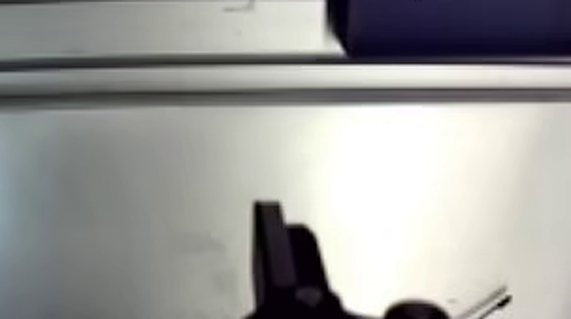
### Identify the one closer to the camera: point column 281, row 235 or point column 539, row 136.
point column 281, row 235

### Can you tell how far point column 147, row 176 is from the camera? I need it in centimetres. Number only.
52.9

### Tell me the distance between the camera and point column 208, row 242. I need it in centimetres. Number only.
56.3

### Tell me the distance from the viewpoint to point column 59, row 70. I need it in centimetres. Number only.
49.3

